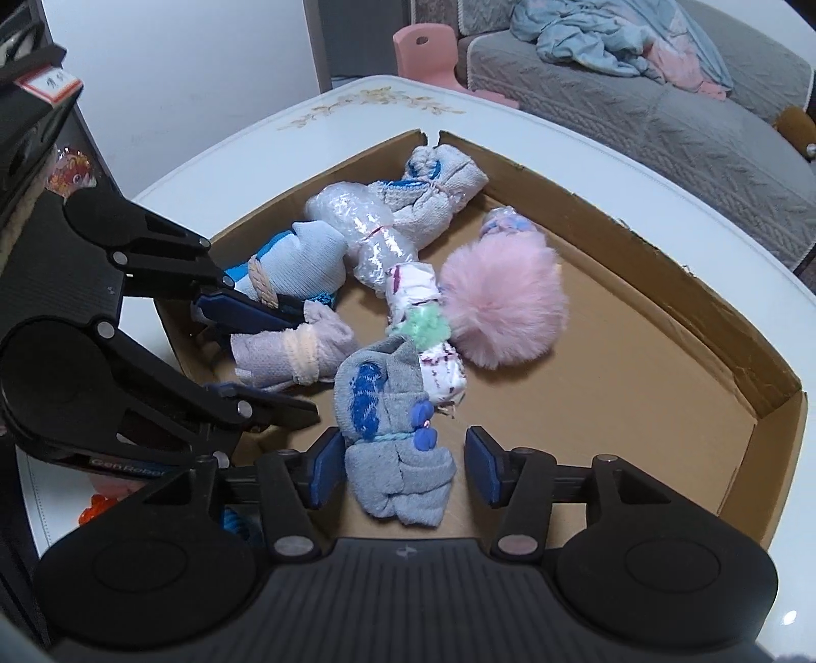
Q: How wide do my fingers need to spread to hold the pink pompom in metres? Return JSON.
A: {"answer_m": 0.057}
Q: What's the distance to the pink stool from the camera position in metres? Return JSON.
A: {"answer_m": 0.828}
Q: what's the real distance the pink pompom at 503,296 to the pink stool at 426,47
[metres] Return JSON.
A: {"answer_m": 1.065}
